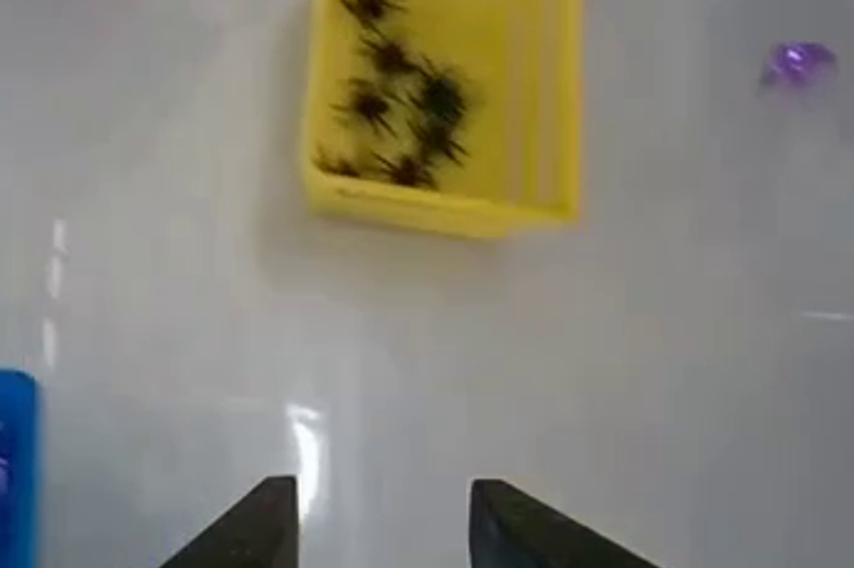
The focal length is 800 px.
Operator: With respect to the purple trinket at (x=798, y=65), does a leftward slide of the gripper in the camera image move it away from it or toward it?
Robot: Away from it
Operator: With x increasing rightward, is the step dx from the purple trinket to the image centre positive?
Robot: No
